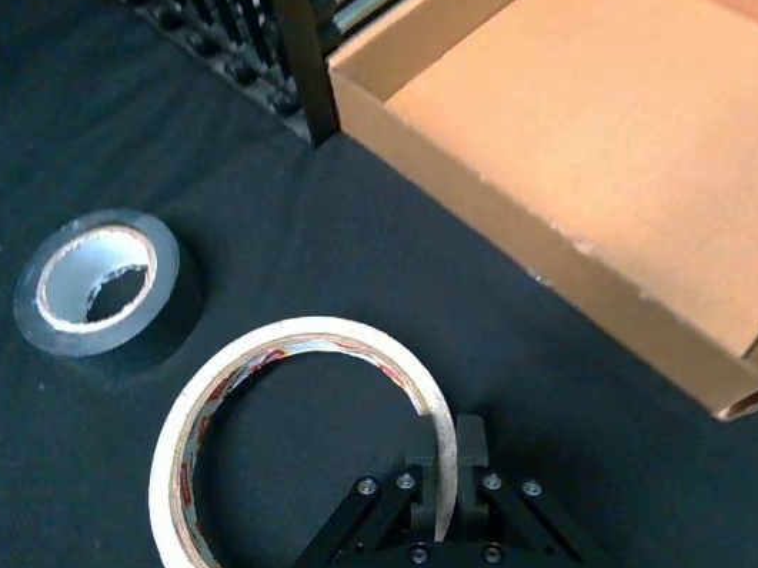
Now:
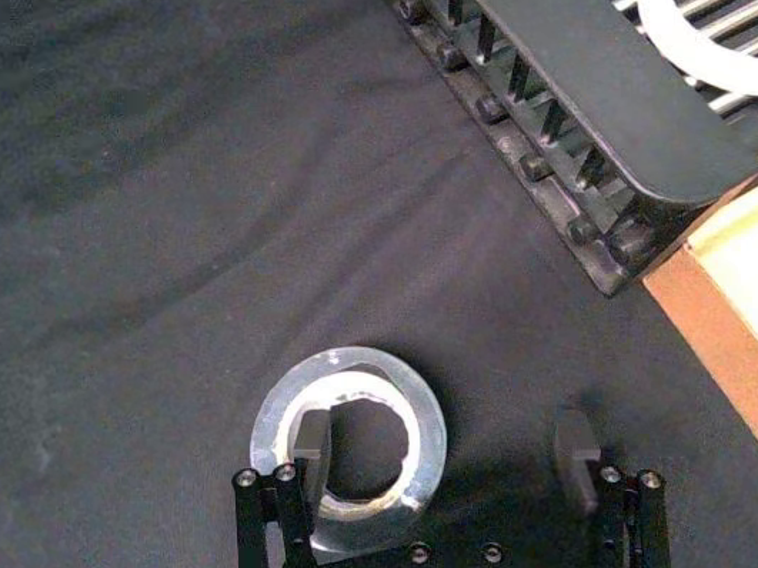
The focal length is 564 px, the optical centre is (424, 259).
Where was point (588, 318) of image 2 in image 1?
[304, 166]
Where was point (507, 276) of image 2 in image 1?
[234, 155]
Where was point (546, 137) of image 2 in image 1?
[234, 42]
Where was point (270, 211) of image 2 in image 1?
[28, 164]
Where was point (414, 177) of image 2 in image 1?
[150, 109]
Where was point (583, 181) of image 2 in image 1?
[264, 61]
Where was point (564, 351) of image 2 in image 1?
[287, 193]
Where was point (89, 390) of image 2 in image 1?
out of view
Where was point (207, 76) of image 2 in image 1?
out of view
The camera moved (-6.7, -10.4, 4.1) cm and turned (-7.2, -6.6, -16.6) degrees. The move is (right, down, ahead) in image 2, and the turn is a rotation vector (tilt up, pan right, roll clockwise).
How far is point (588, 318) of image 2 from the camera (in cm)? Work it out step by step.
Same point in image 1: (304, 166)
Lens distortion: small
Corrected for the turn = (304, 166) rotated by (7.2, 6.6, 16.6) degrees = (409, 72)
Disparity in y = 72 - 318 = -246 px
Pixels from centre = 72 - 259 = -187 px
Depth = (focal length * move down - pixels from centre * move ahead) / disparity = (564 * (-10.4) - (-187) * 4.1) / (-246) = (-5865.6 - (-766.7)) / (-246) = -5098.9 / (-246) = 20.7 cm
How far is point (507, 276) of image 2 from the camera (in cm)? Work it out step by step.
Same point in image 1: (234, 155)
Lens distortion: small
Corrected for the turn = (234, 155) rotated by (7.2, 6.6, 16.6) degrees = (345, 43)
Disparity in y = 43 - 276 = -233 px
Pixels from centre = 43 - 259 = -216 px
Depth = (focal length * move down - pixels from centre * move ahead) / disparity = (564 * (-10.4) - (-216) * 4.1) / (-233) = (-5865.6 - (-885.6)) / (-233) = -4980 / (-233) = 21.4 cm
